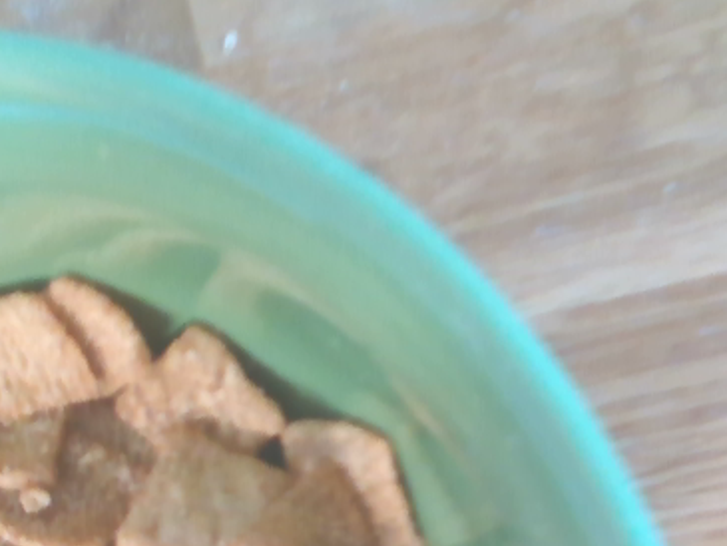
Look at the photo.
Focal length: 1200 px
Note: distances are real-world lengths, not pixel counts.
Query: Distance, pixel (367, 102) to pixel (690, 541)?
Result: 0.078 metres
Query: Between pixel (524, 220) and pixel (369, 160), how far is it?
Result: 0.025 metres
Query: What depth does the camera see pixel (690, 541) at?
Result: 0.166 metres
